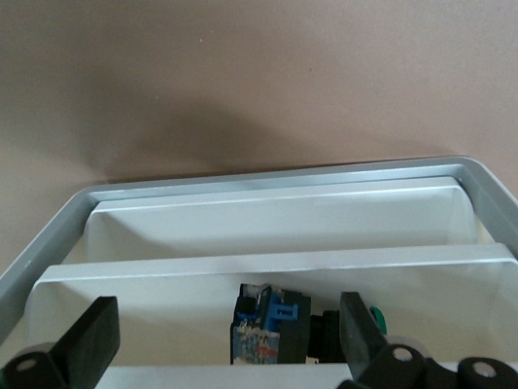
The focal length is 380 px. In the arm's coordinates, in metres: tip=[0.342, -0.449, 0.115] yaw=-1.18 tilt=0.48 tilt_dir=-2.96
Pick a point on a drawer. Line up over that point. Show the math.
Drawer: at (282, 258)
Where the gripper would land: (232, 302)
Offset right in the image ≈ 0.021 m
Offset up in the image ≈ -0.010 m, ignoring height (the point only appears above the landing spot because of the viewpoint)
Image right, in the arm's axes = (cos(yaw), sin(yaw)) = (cos(-1.18), sin(-1.18)) = (0.381, -0.925)
Image up, in the arm's axes = (-sin(yaw), cos(yaw)) = (0.925, 0.381)
Move = offset right * image right + offset up * image up = 0.021 * (0.381, -0.925) + (-0.010) * (0.925, 0.381) = (-0.001, -0.023) m
Target = tip + move = (0.342, -0.449) + (-0.001, -0.023) = (0.341, -0.472) m
Distance to move = sqrt((-0.001)^2 + (-0.023)^2) = 0.023 m
Lined up before the move (within 0.02 m)? 0.023 >= 0.02, so no
